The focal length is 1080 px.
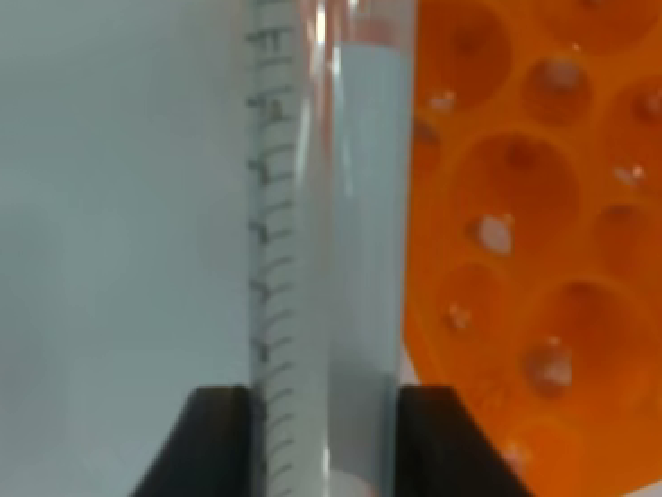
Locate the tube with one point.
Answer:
(322,149)

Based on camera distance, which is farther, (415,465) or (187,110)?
(187,110)

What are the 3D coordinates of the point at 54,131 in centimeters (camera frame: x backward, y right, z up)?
(-29.9, -7.7, 3.3)

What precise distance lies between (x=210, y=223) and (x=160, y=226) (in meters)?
0.01

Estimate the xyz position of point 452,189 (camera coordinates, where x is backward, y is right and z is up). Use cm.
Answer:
(-24.4, 2.7, 1.3)

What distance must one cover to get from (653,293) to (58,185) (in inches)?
6.22

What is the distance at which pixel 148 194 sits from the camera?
0.30 metres

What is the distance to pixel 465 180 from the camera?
24.6 centimetres

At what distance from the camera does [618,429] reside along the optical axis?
23.8 cm

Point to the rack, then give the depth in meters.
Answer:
(644, 113), 0.256 meters

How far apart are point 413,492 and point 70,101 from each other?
219mm

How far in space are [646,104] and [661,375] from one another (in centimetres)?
6.3

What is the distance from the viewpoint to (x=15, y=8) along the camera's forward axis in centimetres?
30.7

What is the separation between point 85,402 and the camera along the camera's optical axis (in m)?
0.28

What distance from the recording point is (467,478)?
3.81 inches

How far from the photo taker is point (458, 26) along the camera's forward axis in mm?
253

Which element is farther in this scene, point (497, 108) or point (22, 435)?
point (22, 435)

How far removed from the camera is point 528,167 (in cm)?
25.0

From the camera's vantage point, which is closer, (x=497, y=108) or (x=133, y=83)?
(x=497, y=108)
